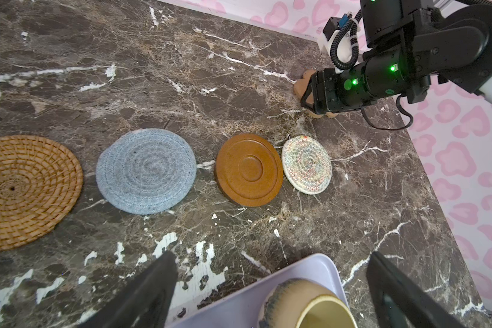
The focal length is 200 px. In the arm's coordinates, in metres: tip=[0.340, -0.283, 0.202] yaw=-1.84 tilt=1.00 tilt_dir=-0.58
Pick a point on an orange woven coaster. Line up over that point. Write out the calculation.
Orange woven coaster: at (36, 177)
Spot straight below the gripper: (199, 260)
Error right in the image ≈ -0.174 m
Error up in the image ≈ 0.072 m
Image right, in the arm's axes = (cos(yaw), sin(yaw)) = (cos(-1.84), sin(-1.84)) = (-0.266, -0.964)
Image up, in the arm's axes = (-sin(yaw), cos(yaw)) = (0.964, -0.266)
Move = error right × image right + error up × image up = -0.174 × (-0.266, -0.964) + 0.072 × (0.964, -0.266) = (0.116, 0.149) m
Goal = tip + move = (0.340, -0.283) + (0.116, 0.149) = (0.456, -0.134) m
Length of the move = √(0.116² + 0.149²) = 0.189 m
Lined up to begin with (within 0.02 m)? 0.189 ≥ 0.02, so no
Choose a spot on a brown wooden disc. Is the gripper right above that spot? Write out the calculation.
Brown wooden disc: at (248, 162)
Spot straight below the gripper: (199, 260)
Error right in the image ≈ 0.052 m
Error up in the image ≈ 0.126 m
Image right, in the arm's axes = (cos(yaw), sin(yaw)) = (cos(-1.84), sin(-1.84)) = (-0.266, -0.964)
Image up, in the arm's axes = (-sin(yaw), cos(yaw)) = (0.964, -0.266)
Move = error right × image right + error up × image up = 0.052 × (-0.266, -0.964) + 0.126 × (0.964, -0.266) = (0.108, -0.084) m
Goal = tip + move = (0.340, -0.283) + (0.108, -0.084) = (0.448, -0.367) m
Length of the move = √(0.108² + (-0.084)²) = 0.137 m
Lined up (within 0.02 m)? 0.137 ≥ 0.02, so no
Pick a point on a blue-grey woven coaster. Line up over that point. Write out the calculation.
Blue-grey woven coaster: at (146, 166)
Spot straight below the gripper: (199, 260)
Error right in the image ≈ -0.081 m
Error up in the image ≈ 0.099 m
Image right, in the arm's axes = (cos(yaw), sin(yaw)) = (cos(-1.84), sin(-1.84)) = (-0.266, -0.964)
Image up, in the arm's axes = (-sin(yaw), cos(yaw)) = (0.964, -0.266)
Move = error right × image right + error up × image up = -0.081 × (-0.266, -0.964) + 0.099 × (0.964, -0.266) = (0.117, 0.052) m
Goal = tip + move = (0.340, -0.283) + (0.117, 0.052) = (0.457, -0.231) m
Length of the move = √(0.117² + 0.052²) = 0.128 m
Lined up to begin with (within 0.02 m)? 0.128 ≥ 0.02, so no
